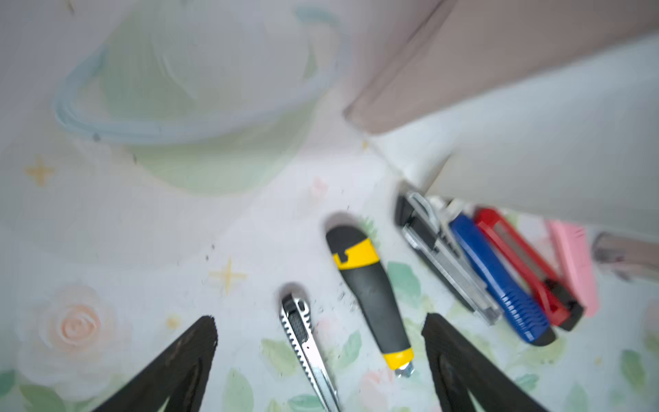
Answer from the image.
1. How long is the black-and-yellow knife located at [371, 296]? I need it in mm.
about 154 millimetres
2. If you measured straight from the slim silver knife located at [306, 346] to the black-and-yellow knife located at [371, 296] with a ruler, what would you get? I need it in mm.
about 76 millimetres
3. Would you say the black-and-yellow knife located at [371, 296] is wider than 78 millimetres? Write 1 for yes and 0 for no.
0
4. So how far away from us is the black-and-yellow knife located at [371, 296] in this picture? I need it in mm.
about 211 millimetres
